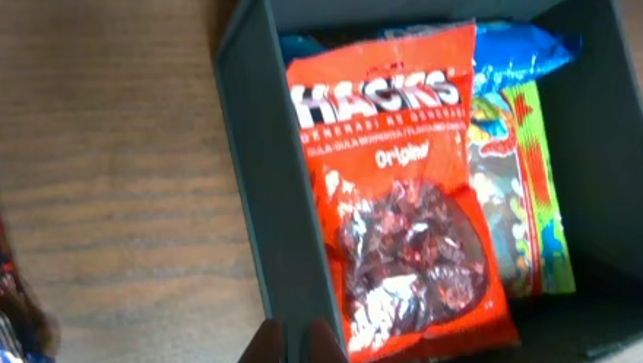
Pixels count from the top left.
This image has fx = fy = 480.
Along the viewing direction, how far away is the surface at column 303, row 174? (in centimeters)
Around 17.5 centimeters.
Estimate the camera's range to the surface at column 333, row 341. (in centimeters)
The camera is 8.1 centimeters from the surface at column 333, row 341.
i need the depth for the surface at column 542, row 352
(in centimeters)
22.5 centimeters, roughly.
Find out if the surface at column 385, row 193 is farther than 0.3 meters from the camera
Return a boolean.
False
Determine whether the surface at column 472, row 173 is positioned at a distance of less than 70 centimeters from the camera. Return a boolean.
True
